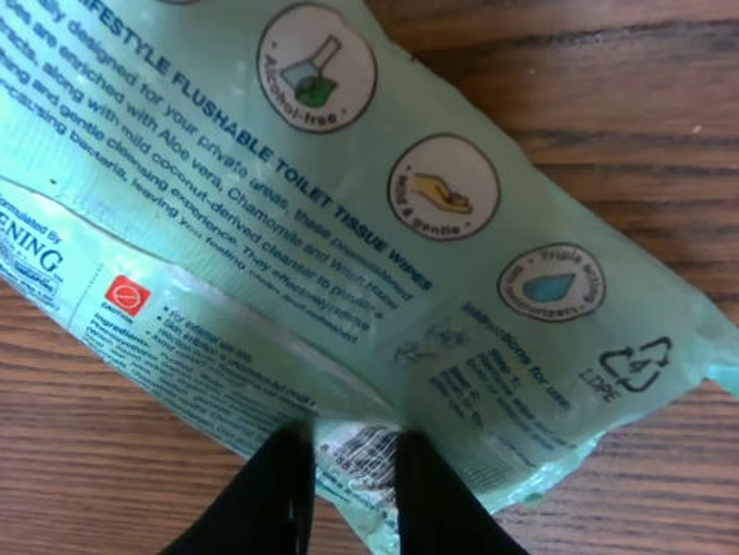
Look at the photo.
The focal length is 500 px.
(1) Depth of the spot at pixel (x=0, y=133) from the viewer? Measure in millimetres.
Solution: 66
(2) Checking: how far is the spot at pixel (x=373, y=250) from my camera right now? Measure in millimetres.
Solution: 68
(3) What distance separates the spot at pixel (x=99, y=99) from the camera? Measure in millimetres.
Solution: 63
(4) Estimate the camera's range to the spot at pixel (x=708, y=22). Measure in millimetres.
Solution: 71
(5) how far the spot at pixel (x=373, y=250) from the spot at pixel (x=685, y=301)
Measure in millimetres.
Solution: 47
